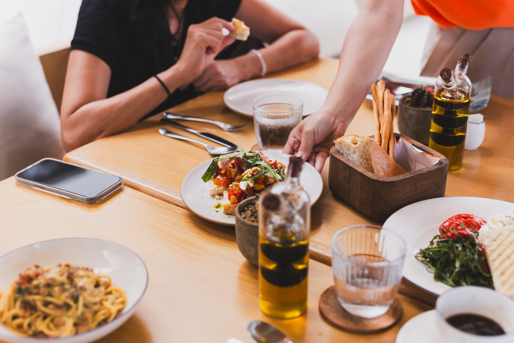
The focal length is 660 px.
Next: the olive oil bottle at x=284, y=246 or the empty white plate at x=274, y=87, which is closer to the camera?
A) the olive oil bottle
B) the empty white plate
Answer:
A
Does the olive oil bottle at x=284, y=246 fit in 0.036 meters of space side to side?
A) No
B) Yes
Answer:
A
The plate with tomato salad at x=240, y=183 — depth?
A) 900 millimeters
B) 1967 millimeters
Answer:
A
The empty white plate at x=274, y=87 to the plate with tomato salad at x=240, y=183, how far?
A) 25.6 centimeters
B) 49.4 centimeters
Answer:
B
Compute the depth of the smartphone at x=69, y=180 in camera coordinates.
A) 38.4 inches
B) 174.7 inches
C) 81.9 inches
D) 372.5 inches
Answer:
A
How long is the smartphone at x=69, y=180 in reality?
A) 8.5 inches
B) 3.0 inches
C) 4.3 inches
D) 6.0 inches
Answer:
D
